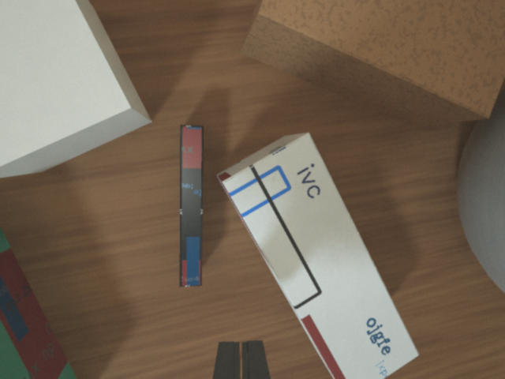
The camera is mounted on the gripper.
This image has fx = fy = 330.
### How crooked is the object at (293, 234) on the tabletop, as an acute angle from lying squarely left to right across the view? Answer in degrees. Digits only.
61

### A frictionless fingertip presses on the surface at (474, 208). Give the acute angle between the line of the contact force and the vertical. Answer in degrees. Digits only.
73

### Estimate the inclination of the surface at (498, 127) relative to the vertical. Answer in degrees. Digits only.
10

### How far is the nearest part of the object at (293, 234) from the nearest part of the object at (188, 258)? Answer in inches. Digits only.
0.3

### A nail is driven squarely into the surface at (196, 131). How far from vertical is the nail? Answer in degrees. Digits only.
2

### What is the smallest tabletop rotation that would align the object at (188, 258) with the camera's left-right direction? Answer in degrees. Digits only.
88

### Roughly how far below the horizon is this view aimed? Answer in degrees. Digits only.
78

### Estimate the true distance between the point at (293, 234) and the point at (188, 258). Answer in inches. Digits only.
1.8

